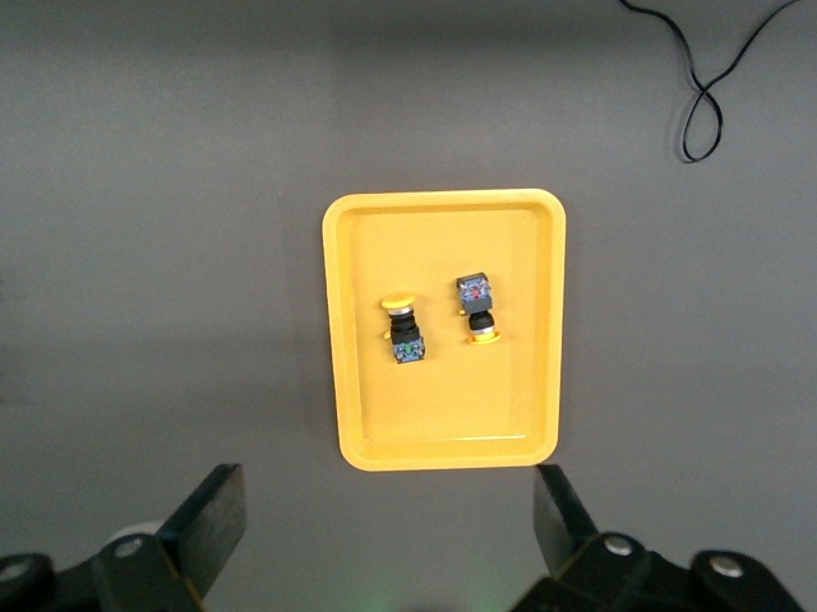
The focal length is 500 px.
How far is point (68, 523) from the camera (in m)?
0.665
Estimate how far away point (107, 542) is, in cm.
67.2
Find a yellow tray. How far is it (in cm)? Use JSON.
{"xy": [469, 407], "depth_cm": 62.0}
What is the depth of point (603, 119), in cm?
54.0
